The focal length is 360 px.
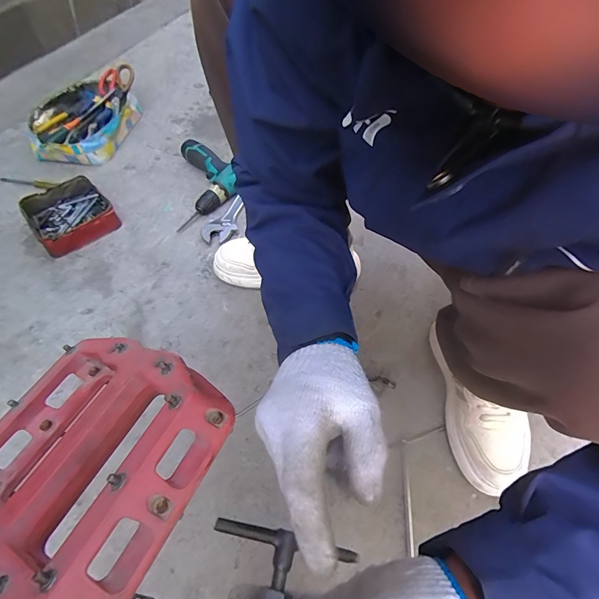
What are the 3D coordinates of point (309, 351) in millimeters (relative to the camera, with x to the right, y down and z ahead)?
(8, 44, 307)

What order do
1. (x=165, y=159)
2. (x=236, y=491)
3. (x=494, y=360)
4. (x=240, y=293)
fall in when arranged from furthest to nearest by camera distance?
(x=165, y=159) → (x=240, y=293) → (x=236, y=491) → (x=494, y=360)

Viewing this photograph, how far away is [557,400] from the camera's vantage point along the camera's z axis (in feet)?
0.695

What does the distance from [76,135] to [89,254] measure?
0.335 m

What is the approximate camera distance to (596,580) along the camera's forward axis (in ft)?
0.641

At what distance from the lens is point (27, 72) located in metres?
1.103

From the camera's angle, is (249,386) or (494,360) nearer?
(494,360)

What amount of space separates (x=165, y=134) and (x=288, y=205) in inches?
30.94

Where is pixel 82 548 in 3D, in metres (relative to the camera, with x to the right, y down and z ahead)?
(-0.068, 0.078, 0.114)

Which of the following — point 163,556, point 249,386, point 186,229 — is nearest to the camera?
point 163,556

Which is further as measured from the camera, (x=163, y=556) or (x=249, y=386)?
(x=249, y=386)

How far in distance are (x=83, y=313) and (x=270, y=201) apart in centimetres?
49.9

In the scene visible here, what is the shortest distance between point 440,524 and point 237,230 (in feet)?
2.068

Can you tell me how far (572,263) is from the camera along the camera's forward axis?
186 mm

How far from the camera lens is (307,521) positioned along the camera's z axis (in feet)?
0.699

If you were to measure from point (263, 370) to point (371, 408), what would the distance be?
1.201 ft

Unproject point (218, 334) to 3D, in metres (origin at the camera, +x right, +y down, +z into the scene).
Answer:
(-0.144, 0.063, 0.649)

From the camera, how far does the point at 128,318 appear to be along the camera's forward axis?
663mm

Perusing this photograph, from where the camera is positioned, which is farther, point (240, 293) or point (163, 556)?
point (240, 293)

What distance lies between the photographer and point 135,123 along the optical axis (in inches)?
38.22

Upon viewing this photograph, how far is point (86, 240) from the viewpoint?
744mm

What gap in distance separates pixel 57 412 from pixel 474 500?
21.26 inches

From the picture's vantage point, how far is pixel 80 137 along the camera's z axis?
86.7cm
